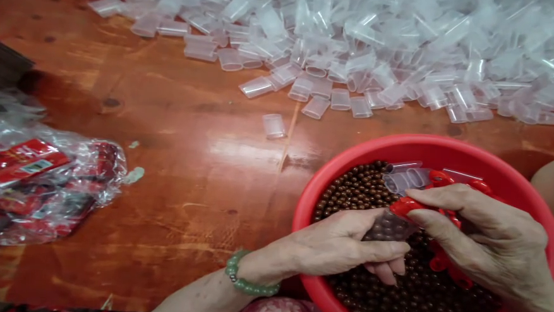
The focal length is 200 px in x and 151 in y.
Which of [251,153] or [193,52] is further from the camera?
[193,52]

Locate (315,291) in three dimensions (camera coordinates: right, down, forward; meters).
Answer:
(0.037, 0.178, 0.178)

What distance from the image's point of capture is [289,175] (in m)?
0.348

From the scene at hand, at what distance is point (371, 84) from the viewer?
0.402 metres

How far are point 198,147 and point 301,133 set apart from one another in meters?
0.177

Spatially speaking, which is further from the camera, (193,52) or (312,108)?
(193,52)

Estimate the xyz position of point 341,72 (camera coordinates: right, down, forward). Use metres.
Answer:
(0.127, -0.210, 0.406)

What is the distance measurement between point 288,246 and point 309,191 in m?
0.086

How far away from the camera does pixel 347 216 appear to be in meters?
0.157

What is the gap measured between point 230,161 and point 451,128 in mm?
446

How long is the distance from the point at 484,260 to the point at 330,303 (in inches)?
5.92

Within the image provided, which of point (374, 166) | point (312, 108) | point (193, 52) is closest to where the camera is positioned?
point (374, 166)

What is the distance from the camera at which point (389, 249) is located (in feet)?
0.467

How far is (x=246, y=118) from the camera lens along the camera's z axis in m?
0.399

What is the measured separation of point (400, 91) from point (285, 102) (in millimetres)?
227

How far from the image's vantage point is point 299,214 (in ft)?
0.697

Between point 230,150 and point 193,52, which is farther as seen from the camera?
point 193,52

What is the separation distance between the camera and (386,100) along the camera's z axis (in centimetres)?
38.4

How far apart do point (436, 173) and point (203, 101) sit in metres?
0.416

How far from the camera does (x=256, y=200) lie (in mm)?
334

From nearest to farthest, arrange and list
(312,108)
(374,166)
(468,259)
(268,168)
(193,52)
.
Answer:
1. (468,259)
2. (374,166)
3. (268,168)
4. (312,108)
5. (193,52)

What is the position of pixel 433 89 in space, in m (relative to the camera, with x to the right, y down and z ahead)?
(0.307, -0.173, 0.376)

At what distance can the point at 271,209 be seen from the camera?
0.327 metres
